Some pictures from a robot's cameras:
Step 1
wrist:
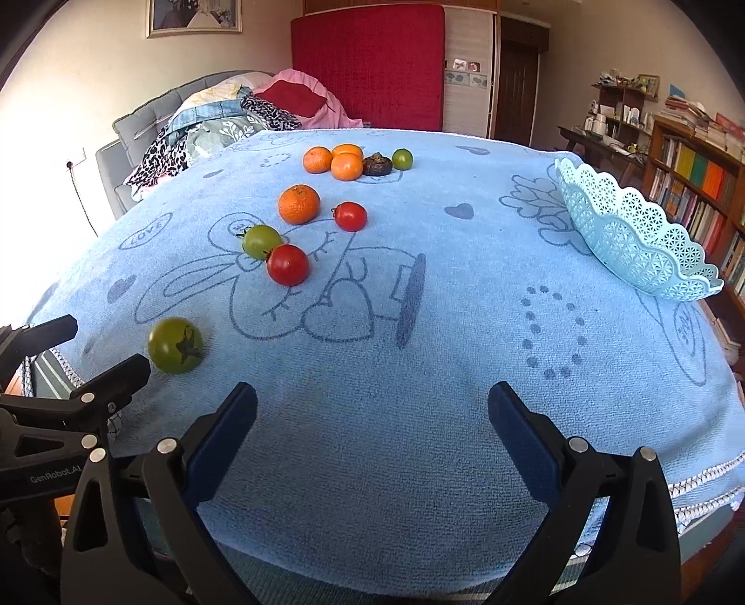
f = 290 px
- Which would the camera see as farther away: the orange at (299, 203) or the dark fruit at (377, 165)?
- The dark fruit is the farther one.
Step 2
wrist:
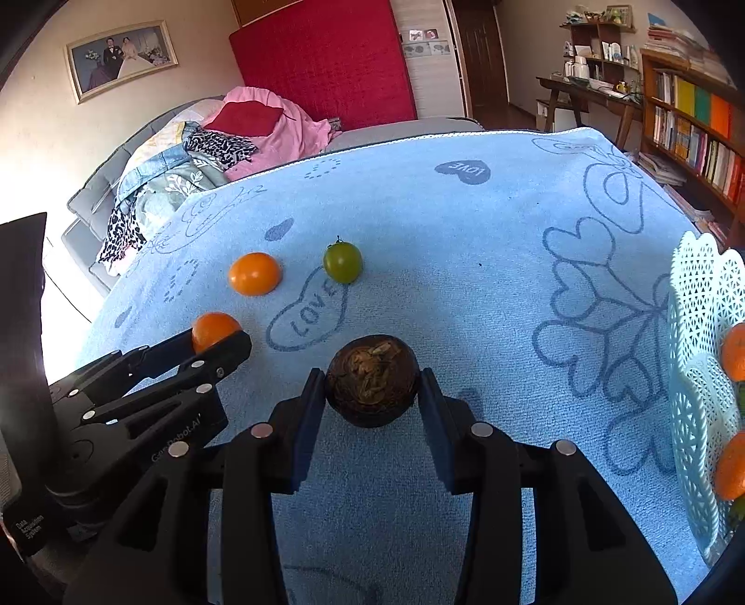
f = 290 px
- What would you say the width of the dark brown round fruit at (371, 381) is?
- Approximately 0.038 metres.
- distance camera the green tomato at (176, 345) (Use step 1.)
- The green tomato at (176, 345) sits about 0.128 metres away.
